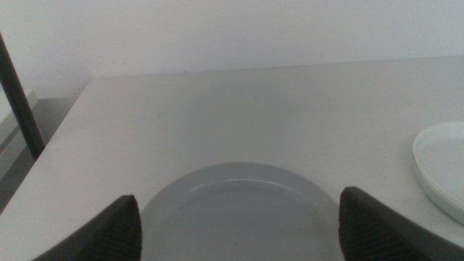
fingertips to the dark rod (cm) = 39
